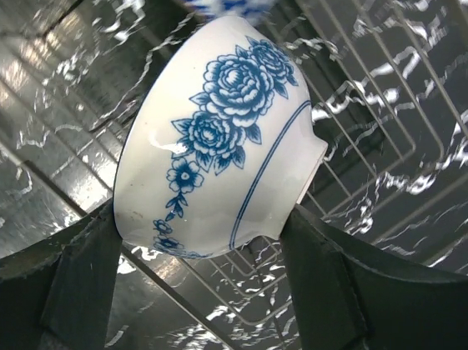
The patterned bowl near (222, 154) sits 10.8 centimeters from the camera.
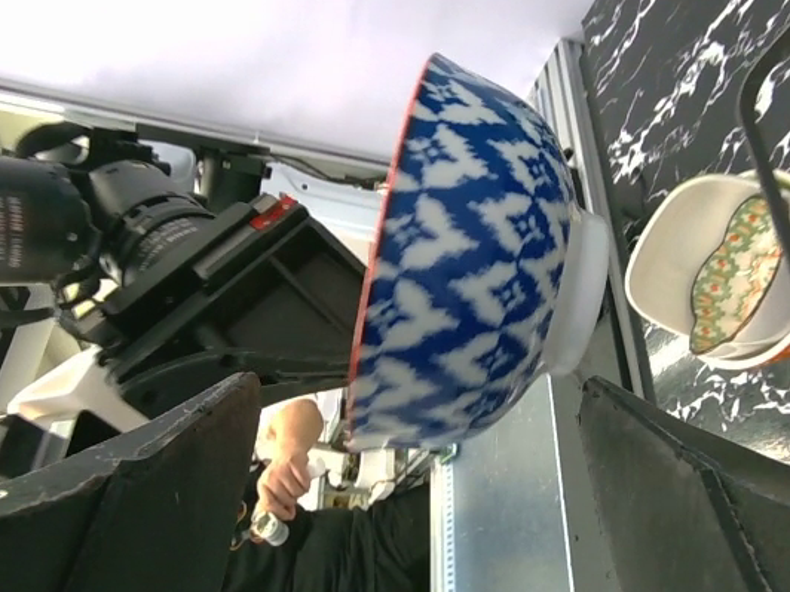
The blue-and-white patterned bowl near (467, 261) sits 12.3 centimeters from the camera.
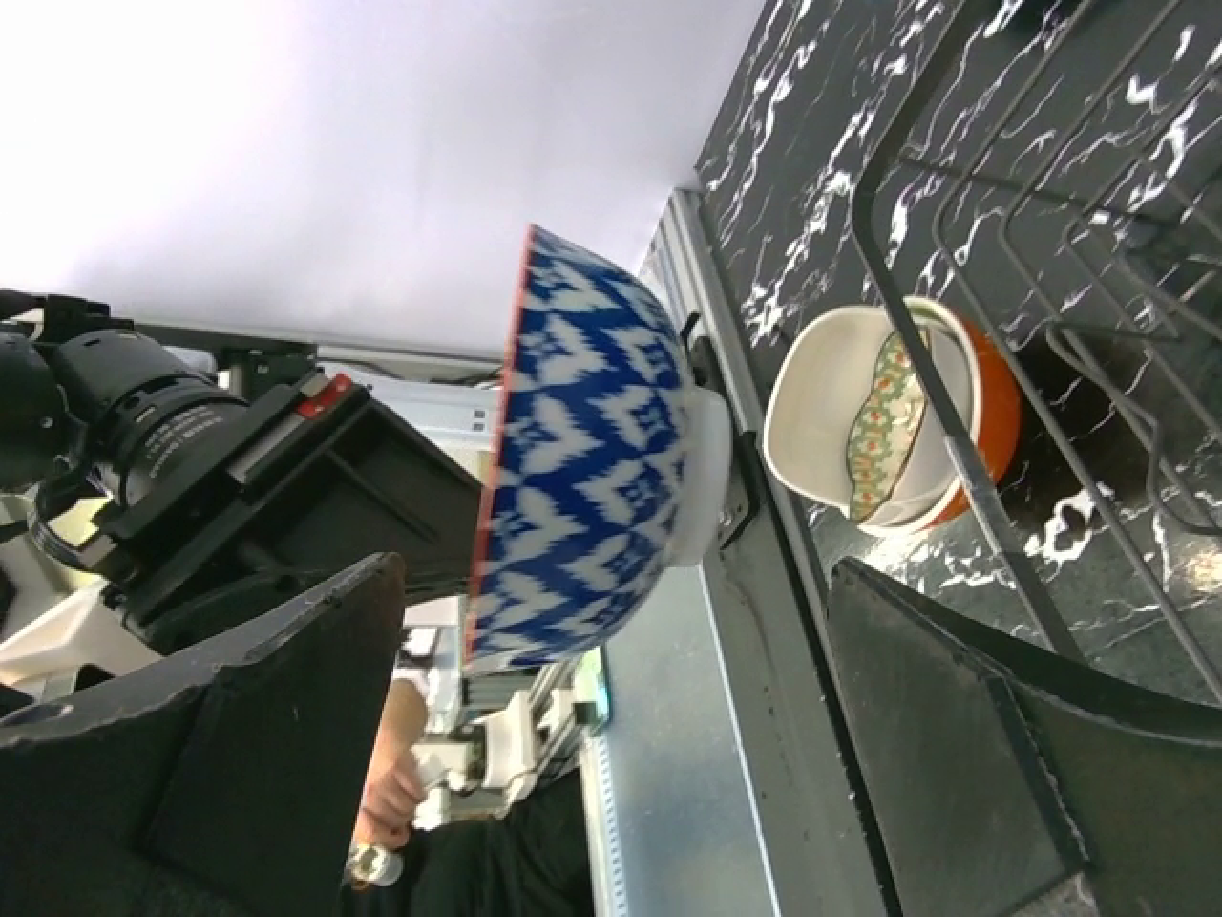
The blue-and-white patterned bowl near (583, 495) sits 14.9 centimeters from the camera.
